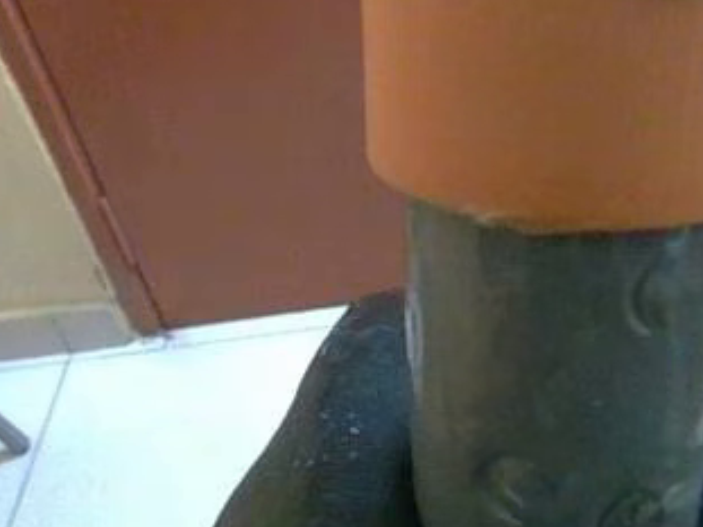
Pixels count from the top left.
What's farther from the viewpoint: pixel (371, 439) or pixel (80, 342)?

That's pixel (80, 342).

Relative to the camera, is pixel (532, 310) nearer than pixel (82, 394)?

Yes

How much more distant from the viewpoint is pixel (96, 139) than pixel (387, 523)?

Pixel (96, 139) is farther by 1.062 metres.

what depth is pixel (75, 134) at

The depth is 1.118 metres.

